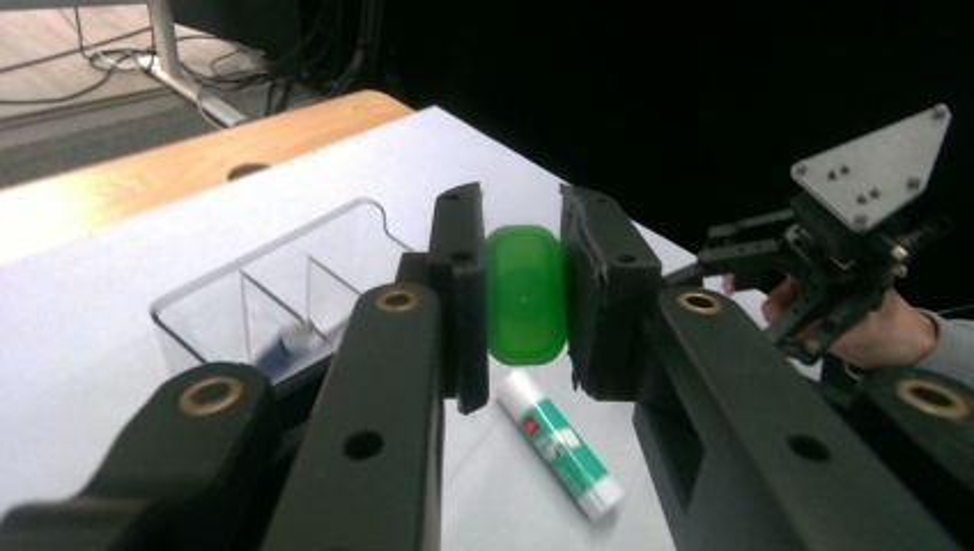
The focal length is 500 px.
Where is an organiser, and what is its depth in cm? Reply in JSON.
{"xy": [263, 313], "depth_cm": 24.6}
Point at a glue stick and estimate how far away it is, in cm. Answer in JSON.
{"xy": [573, 462], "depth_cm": 28.8}
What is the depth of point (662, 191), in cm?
101.7
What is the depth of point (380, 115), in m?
0.616
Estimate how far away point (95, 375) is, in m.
0.274
